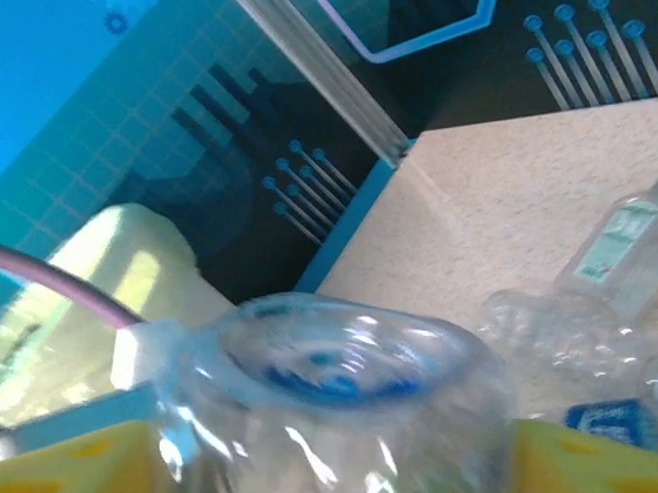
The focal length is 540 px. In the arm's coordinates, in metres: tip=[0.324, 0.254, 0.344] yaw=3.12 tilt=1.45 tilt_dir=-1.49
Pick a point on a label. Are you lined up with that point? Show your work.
Label: pixel (624, 229)
Spot straight below the gripper: below the picture
Offset right in the picture: about 0.080 m
Offset up in the picture: about 0.290 m
Picture right, in the arm's axes = (cos(yaw), sin(yaw)) = (cos(3.12), sin(3.12)) = (-1.000, 0.022)
Picture up, in the arm's axes = (-sin(yaw), cos(yaw)) = (-0.022, -1.000)
Move = offset right * picture right + offset up * picture up = 0.080 * (-1.000, 0.022) + 0.290 * (-0.022, -1.000) = (-0.086, -0.288) m
Goal = tip + move = (0.324, 0.254) + (-0.086, -0.288) = (0.238, -0.034) m
Distance to move = sqrt((-0.086)^2 + (-0.288)^2) = 0.301 m
Lined up (within 0.02 m)? 0.301 >= 0.02, so no
